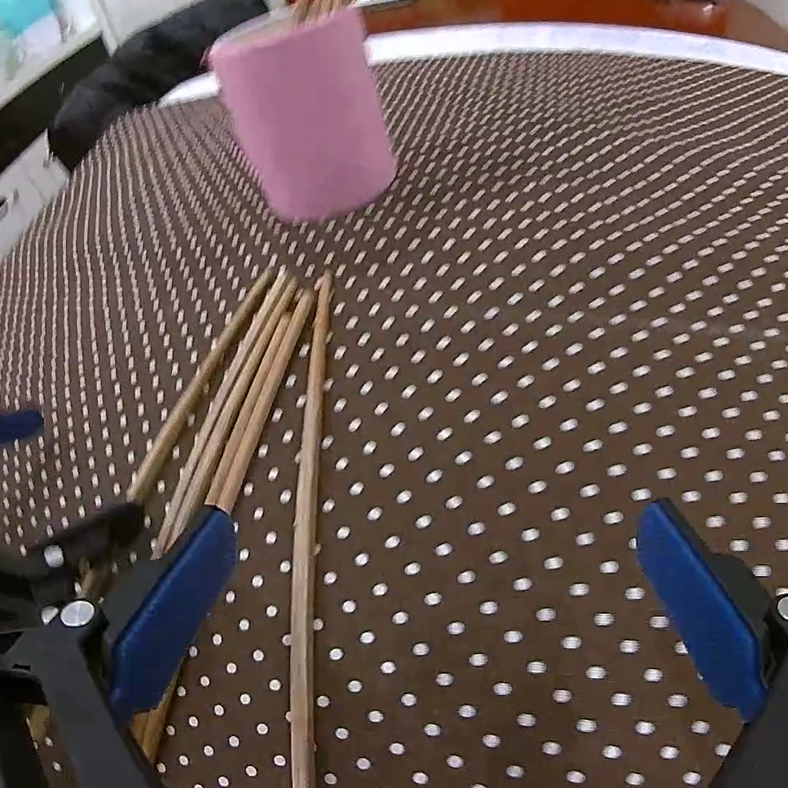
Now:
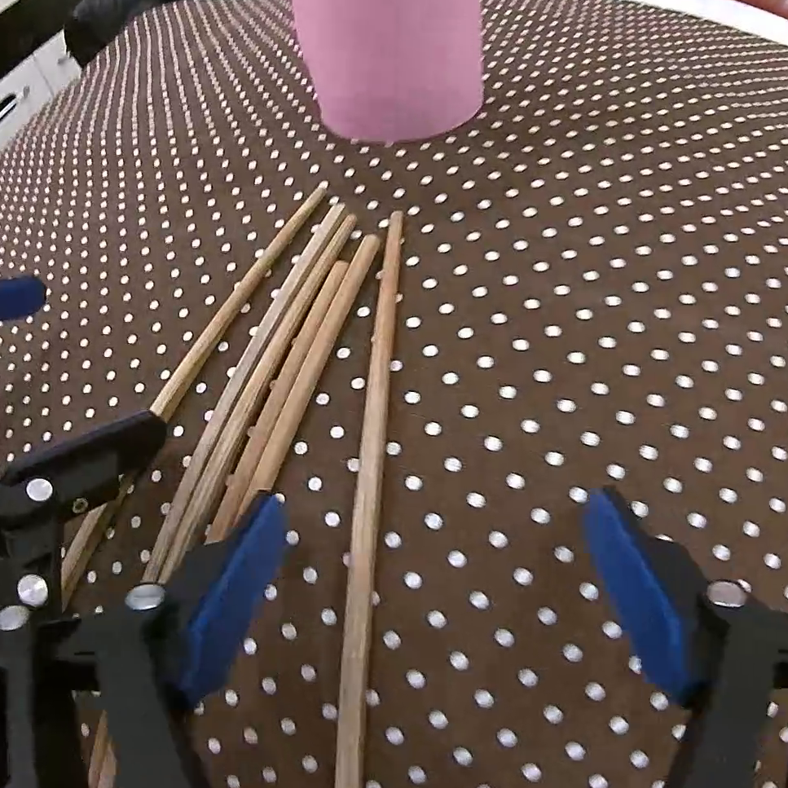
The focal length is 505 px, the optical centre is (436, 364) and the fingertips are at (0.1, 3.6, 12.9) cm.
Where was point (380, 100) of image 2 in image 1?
[310, 185]
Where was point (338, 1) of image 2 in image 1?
[264, 110]
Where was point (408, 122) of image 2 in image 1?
[336, 198]
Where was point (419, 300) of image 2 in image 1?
[344, 337]
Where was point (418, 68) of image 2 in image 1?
[333, 155]
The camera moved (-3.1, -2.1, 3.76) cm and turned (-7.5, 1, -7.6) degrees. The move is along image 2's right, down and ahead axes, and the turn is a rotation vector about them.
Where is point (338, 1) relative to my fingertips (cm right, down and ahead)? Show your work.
Match in image 1: (264, 110)
Lens distortion: too large to triangulate
Estimated depth ≈ 15.1 cm
Right of the camera ≈ -3.7 cm
Down from the camera ≈ -13.7 cm
Offset = (right, down, depth) - fingertips = (-3.7, -13.7, 15.1) - (0.1, 3.6, 12.9) = (-3.8, -17.3, 2.2) cm
Between the fingers? no
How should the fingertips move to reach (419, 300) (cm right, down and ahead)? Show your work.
Match in image 1: (344, 337)
Lens distortion: small
With the camera's turn undone = (344, 337) rotated by (7.5, -1, 7.6) degrees = (342, 257)
Parallax in x = 342 - 419 = -77 px
Pixels from centre = 342 - 436 = -94 px
Depth = (focal length × move right - pixels from centre × move ahead) / parallax = (505 × (-3.1) - (-94) × 3.76) / (-77) = (-1565.5 - (-353.44)) / (-77) = -1212.06 / (-77) = 15.7 cm
Right of the camera = (x - centre x) × depth / focal length = (419 - 436) × 15.7 / 505 = -0.5 cm
Down from the camera = (y - centre y) × depth / focal length = (300 - 364) × 15.7 / 505 = -2.0 cm
Offset = (right, down, depth) - fingertips = (-0.5, -2.0, 15.7) - (0.1, 3.6, 12.9) = (-0.6, -5.6, 2.8) cm
Between the fingers? no
